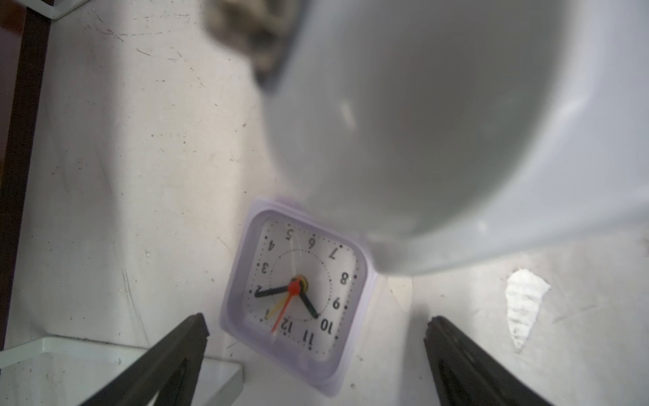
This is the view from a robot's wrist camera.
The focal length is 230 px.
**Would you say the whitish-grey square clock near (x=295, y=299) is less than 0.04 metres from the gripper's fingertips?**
Yes.

